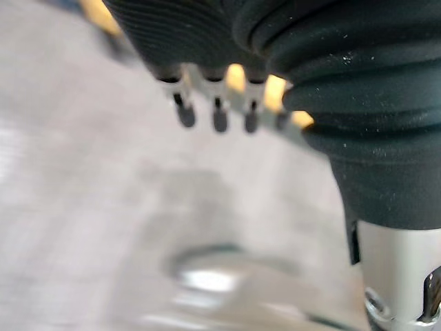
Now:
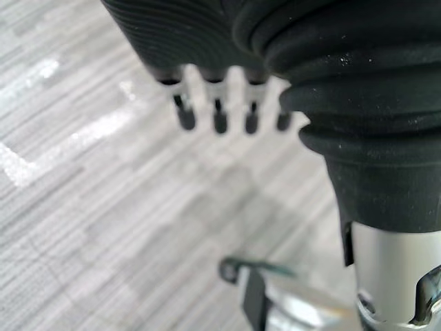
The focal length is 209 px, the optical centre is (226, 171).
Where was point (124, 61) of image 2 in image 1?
[34, 110]
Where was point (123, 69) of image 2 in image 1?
[35, 118]
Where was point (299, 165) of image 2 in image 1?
[237, 156]
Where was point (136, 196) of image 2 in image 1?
[91, 238]
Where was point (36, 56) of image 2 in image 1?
out of view
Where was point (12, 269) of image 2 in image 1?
out of view
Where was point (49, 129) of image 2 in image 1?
out of view
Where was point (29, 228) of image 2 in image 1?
out of view
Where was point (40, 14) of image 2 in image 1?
out of view
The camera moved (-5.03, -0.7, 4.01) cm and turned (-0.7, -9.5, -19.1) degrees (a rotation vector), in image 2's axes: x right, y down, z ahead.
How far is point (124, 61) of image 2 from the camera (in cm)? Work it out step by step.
Same point in image 1: (34, 110)
Lens distortion: small
With the camera's turn undone = (34, 110) rotated by (0.7, 9.5, 19.1) degrees = (115, 67)
Disparity in x = 115 - 124 = -9 px, too small to triangulate
Estimated depth ≈ 61.6 cm
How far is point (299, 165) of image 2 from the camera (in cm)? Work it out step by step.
Same point in image 1: (237, 156)
Lens distortion: small
With the camera's turn undone = (237, 156) rotated by (0.7, 9.5, 19.1) degrees = (277, 163)
Disparity in x = 277 - 299 = -22 px
Pixels from centre = 277 - 226 = 51 px
Depth = (focal length · move right - pixels from centre · move ahead) / disparity = (209 · (-5.03) - 51 · 4.01) / (-22) = (-1051.27 - 204.51) / (-22) = -1255.78 / (-22) = 57.1 cm
